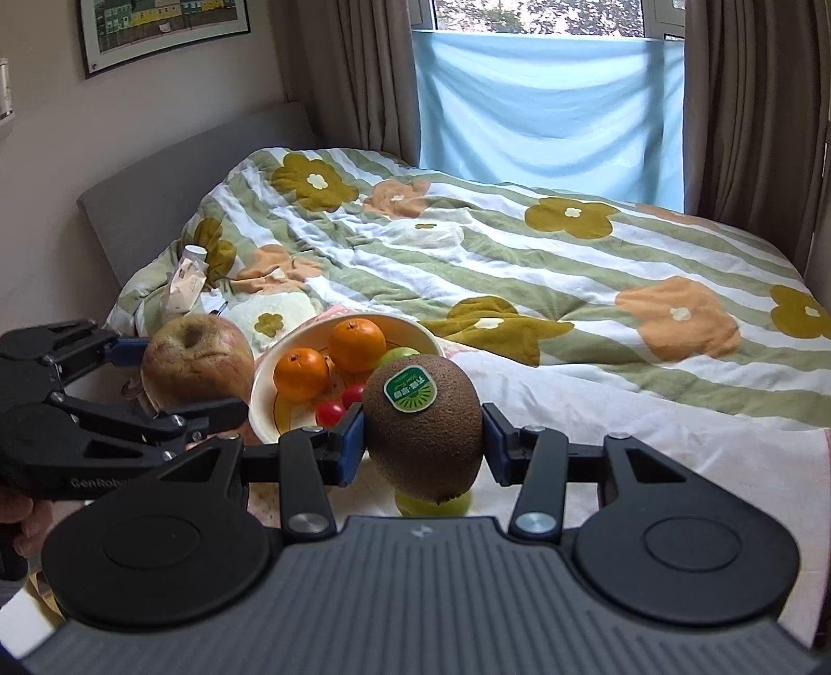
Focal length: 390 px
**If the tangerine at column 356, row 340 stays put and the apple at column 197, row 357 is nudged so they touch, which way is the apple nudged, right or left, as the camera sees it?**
Right.

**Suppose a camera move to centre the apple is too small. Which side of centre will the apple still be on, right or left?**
Left.

